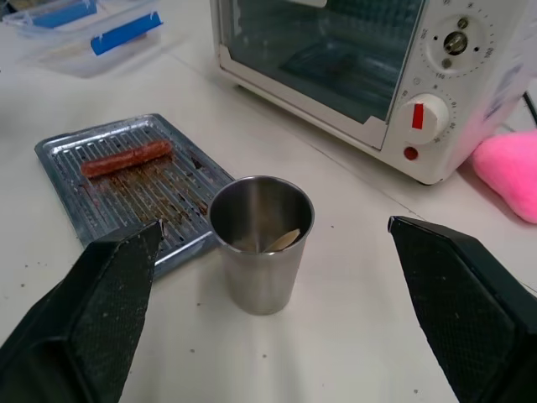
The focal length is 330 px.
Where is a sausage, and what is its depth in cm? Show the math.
Pixel: (132, 157)
Edges: (82, 172), (171, 145)
Size in the image = sqrt((171 - 82)**2 + (172 - 145)**2) = 93 px
Actual size ~ 9.5 cm
Distance from the camera = focal length * actual size / size in the image = 330 * 9.5 / 93 = 33.7 cm
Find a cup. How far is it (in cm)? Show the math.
Pixel: (256, 209)
Edges: (234, 302), (273, 177)
Size in the image = sqrt((273 - 234)**2 + (302 - 177)**2) = 131 px
Actual size ~ 10.1 cm
Distance from the camera = focal length * actual size / size in the image = 330 * 10.1 / 131 = 25.4 cm
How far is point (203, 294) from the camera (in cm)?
26.4
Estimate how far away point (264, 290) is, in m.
0.225
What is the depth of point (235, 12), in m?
0.411
